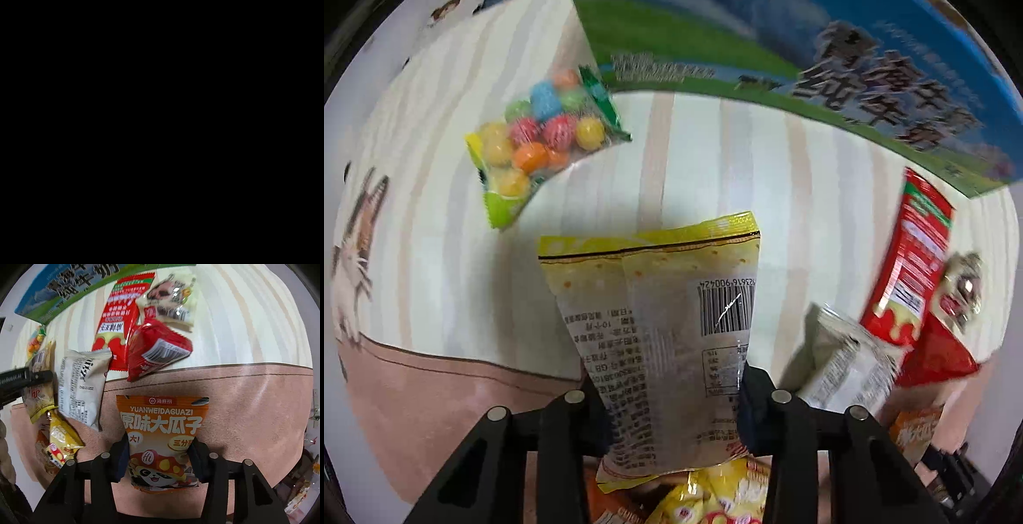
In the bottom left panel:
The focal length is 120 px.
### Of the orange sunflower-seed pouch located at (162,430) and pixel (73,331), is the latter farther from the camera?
yes

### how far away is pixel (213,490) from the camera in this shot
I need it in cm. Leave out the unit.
4.7

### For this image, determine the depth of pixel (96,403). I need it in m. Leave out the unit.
0.122

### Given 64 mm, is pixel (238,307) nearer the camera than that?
no

